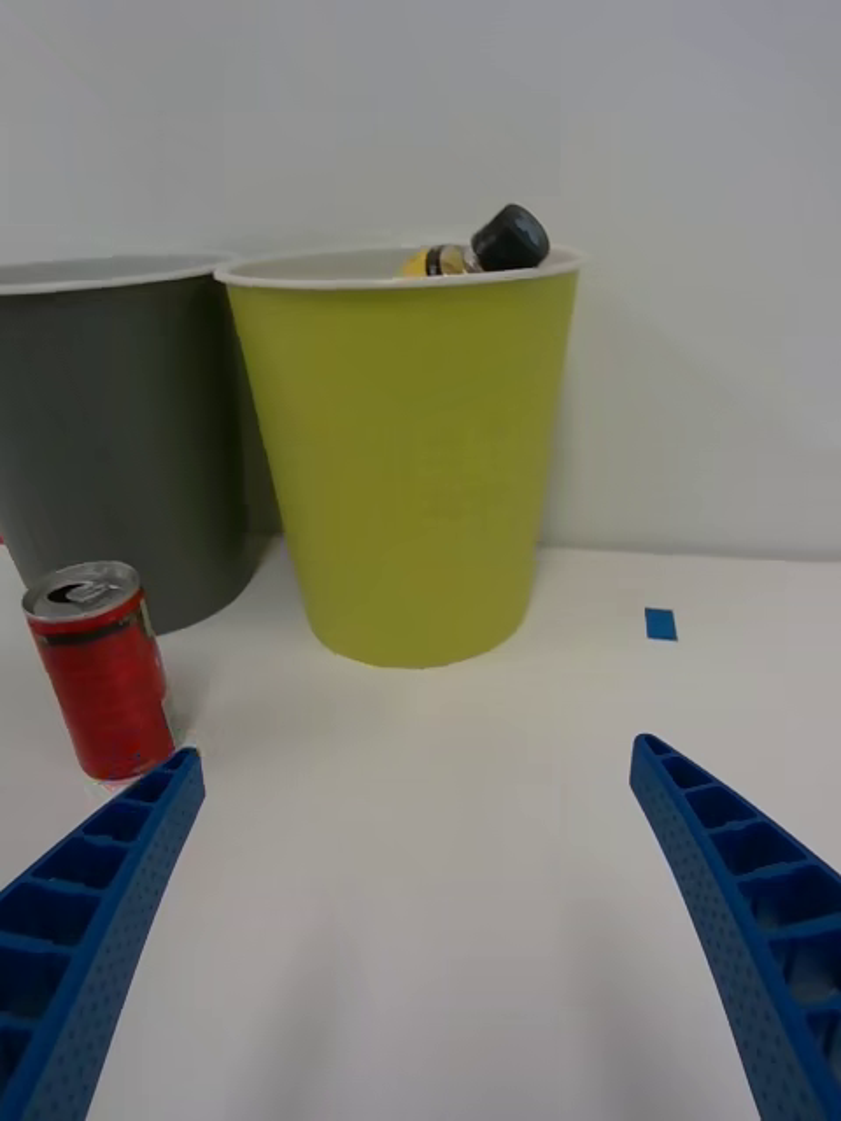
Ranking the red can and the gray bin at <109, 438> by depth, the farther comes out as the gray bin.
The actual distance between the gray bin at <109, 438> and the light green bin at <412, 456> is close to 7.1 inches.
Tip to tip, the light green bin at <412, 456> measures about 11.0 inches.
